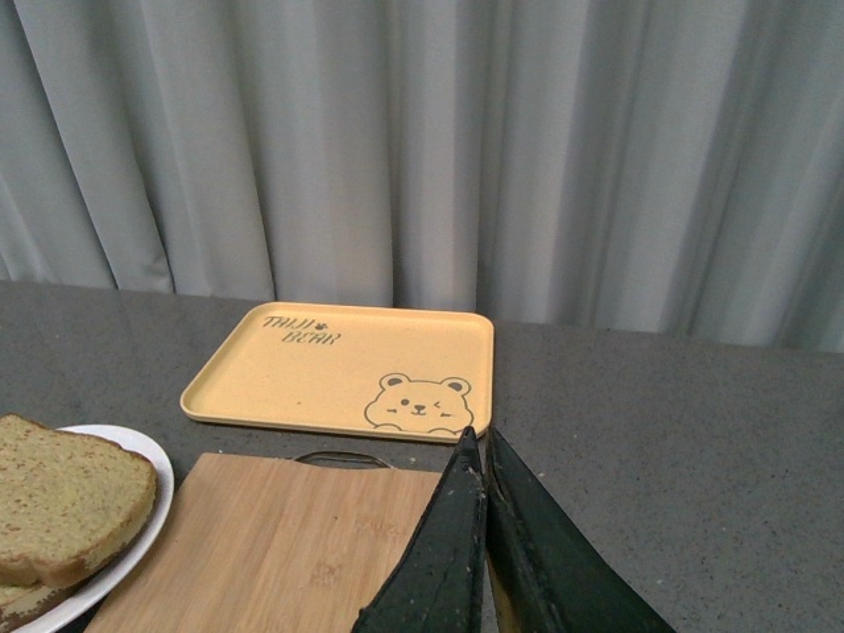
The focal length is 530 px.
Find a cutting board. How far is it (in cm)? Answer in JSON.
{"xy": [280, 546], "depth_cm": 36.8}
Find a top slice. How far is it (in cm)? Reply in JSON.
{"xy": [77, 495], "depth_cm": 34.3}
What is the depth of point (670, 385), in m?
0.564
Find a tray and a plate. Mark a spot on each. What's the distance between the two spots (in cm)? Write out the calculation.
Tray: at (383, 372), depth: about 57.7 cm
Plate: at (92, 592), depth: about 31.9 cm
Offset in the image plane: about 19.4 cm
Depth offset = 57.7 - 31.9 = 25.8 cm
Distance = sqrt(offset in the image plane^2 + depth offset^2) = sqrt(19.4^2 + 25.8^2) = 32.3 cm
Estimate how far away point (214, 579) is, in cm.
34.6
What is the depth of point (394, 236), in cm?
67.5
